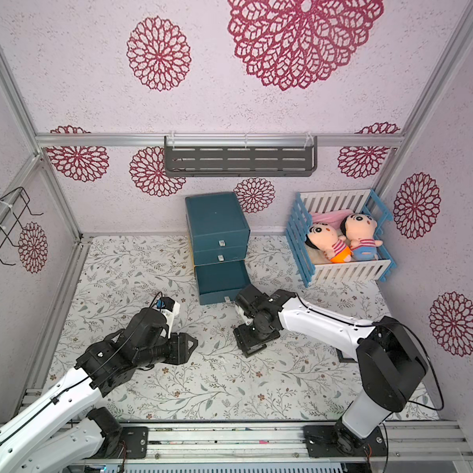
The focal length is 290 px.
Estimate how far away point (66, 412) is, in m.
0.47
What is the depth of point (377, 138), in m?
0.96
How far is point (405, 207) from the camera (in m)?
0.99
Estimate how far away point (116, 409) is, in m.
0.81
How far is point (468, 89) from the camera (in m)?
0.75
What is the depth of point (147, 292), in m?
1.06
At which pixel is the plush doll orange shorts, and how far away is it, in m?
(336, 247), 1.043 m
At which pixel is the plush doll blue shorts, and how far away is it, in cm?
(358, 229), 104.2 cm
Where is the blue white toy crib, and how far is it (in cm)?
(334, 236), 104.5 cm
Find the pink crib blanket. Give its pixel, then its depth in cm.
(335, 217), 114.8 cm
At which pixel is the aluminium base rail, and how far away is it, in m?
(432, 440), 0.773 m
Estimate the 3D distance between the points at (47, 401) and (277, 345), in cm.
67.2
